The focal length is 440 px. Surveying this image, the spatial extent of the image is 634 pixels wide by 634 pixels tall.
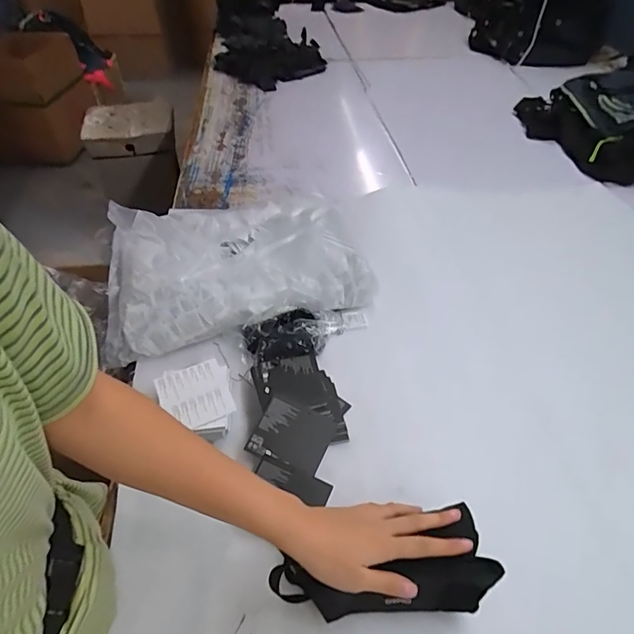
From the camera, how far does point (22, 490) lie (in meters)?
0.276

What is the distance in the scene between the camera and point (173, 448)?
38.5 centimetres

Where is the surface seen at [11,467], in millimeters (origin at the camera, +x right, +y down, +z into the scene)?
(-176, 87, 256)

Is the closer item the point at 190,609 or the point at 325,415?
the point at 190,609

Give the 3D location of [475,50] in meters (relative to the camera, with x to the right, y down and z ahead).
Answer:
(0.762, -1.283, 2.137)

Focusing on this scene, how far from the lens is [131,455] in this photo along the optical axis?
1.210 feet

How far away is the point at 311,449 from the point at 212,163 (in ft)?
2.972

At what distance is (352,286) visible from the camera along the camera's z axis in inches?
30.68

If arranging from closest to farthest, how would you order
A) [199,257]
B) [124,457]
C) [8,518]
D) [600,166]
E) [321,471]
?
1. [8,518]
2. [124,457]
3. [321,471]
4. [199,257]
5. [600,166]

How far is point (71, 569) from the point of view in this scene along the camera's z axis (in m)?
0.371

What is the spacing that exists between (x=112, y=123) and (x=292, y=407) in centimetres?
201.0

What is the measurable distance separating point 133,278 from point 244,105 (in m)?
0.965

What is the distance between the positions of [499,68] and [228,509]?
7.670 ft

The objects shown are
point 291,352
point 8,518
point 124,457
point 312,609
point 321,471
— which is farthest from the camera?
point 291,352

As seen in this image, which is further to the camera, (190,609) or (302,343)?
(302,343)

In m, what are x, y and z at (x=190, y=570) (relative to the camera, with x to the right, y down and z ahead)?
(-0.144, 0.289, 0.507)

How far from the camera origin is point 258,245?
2.761ft

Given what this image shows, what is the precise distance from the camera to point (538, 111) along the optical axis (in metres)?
1.560

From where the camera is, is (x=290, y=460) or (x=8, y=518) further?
(x=290, y=460)

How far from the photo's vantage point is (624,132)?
4.109 feet

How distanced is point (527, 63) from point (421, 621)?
7.353 ft

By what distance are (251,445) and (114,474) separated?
233 mm

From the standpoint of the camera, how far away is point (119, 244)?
0.840m
